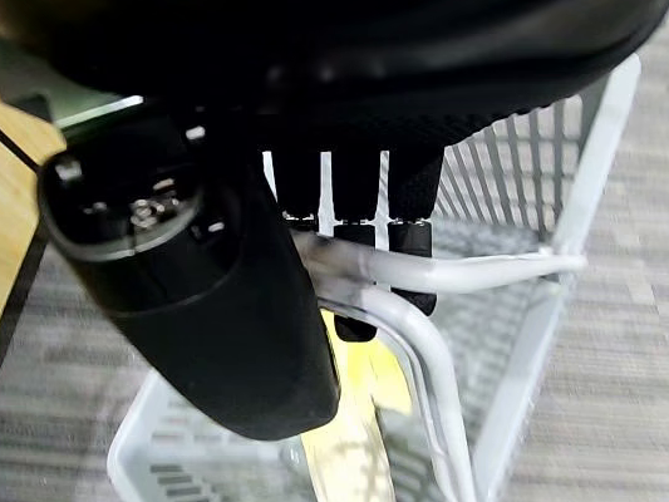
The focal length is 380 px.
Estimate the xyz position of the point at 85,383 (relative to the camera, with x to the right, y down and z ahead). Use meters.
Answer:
(-0.412, 0.220, 0.609)

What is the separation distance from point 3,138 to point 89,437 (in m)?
0.478

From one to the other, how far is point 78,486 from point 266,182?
27.83 inches

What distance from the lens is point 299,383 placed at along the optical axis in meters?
0.071

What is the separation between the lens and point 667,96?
0.910 m

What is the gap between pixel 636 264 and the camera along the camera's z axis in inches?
27.45

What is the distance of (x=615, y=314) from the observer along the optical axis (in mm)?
651

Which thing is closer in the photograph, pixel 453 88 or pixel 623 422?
pixel 453 88

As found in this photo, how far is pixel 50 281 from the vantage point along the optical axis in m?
0.688

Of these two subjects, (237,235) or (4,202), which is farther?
(4,202)

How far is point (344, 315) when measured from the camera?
9.5 cm

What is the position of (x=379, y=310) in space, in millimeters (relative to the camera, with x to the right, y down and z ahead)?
(11, 14, 89)

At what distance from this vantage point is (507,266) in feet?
0.418

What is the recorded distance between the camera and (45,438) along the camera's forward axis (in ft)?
1.867

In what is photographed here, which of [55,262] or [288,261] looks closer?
[288,261]

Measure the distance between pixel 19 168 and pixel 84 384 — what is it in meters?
0.365

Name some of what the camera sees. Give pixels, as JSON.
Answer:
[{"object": "basket", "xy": [560, 267]}]
